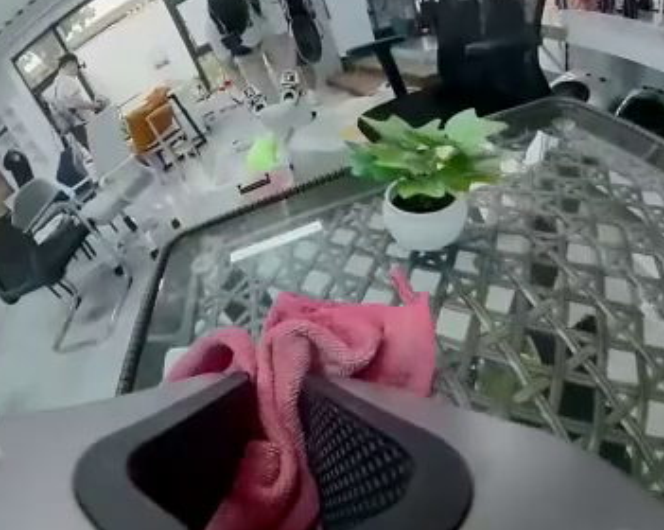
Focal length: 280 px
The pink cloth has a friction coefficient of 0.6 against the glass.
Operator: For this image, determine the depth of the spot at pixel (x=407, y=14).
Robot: Roughly 119.2 inches.
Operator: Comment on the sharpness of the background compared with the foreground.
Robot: The background is blurrier and less detailed.
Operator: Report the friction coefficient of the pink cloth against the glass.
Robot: 0.6
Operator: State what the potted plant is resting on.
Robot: The potted plant is on the glass-topped table with a woven lattice beneath the glass.
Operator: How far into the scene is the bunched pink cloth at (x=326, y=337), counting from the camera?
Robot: Around 4.2 inches.
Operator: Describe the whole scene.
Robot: A gripper holds a bunched pink cloth over a glass-topped table with a woven lattice pattern, where a leafy green plant stands in a white pot. Behind the table are a black office chair, other chairs and a pale floor with various items on it. A person is visible near the windows at the upper left.
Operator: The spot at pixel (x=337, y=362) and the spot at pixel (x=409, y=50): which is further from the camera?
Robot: The spot at pixel (x=409, y=50) is more distant.
